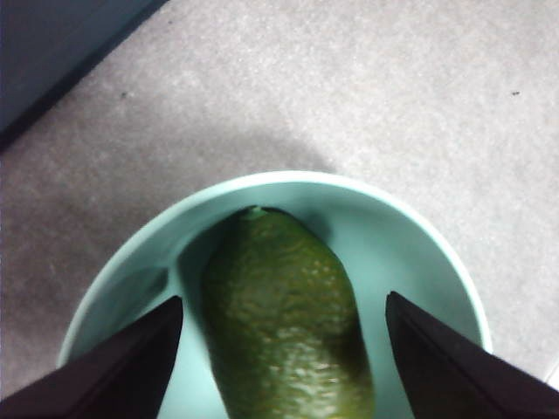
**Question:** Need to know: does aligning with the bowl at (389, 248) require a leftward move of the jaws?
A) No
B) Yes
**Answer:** A

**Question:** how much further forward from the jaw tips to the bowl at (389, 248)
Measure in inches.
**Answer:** 0.8 inches.

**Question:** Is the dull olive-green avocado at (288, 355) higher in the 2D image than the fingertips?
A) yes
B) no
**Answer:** B

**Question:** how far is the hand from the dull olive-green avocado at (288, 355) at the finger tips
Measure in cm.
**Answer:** 2.0 centimeters.

